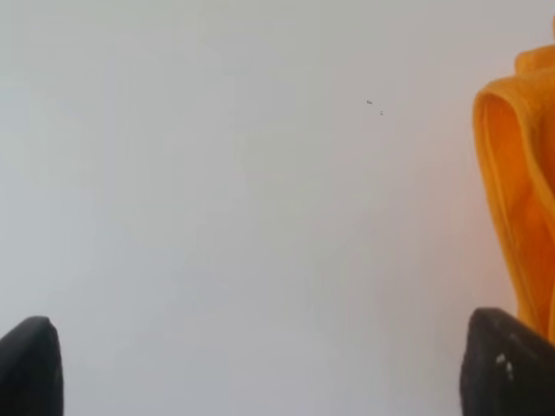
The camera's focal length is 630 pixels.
**Question:** What's the approach distance from the fingertips to the towel at column 518, row 107?
Options: 8.6 centimeters | 15.6 centimeters
**Answer:** 15.6 centimeters

**Question:** I need to line up with the towel at column 518, row 107. How far sideways?
Options: right by 11.6 centimeters | left by 11.6 centimeters
**Answer:** right by 11.6 centimeters

**Question:** In the gripper frame, how far must I translate up or down so I'm aligned with the towel at column 518, row 107?
**Answer:** Up by 0.2 centimeters.

